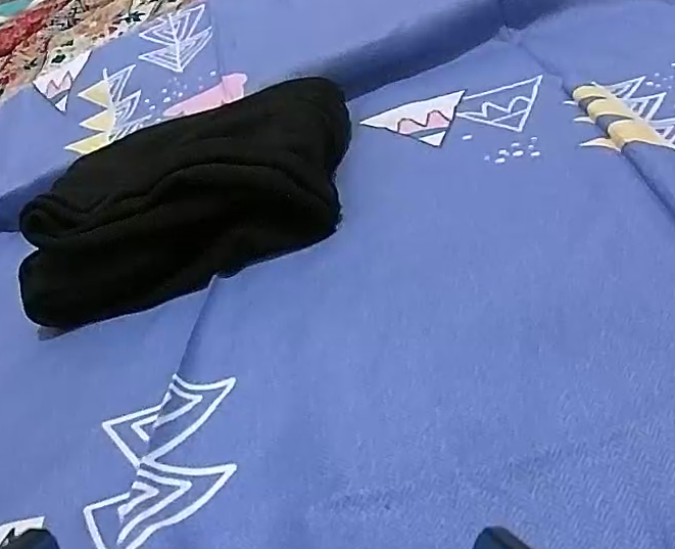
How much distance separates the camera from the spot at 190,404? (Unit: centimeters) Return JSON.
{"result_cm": 34.6}
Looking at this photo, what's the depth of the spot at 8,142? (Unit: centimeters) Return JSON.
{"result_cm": 74.4}
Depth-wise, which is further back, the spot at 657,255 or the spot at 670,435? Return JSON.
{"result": "spot at 657,255"}
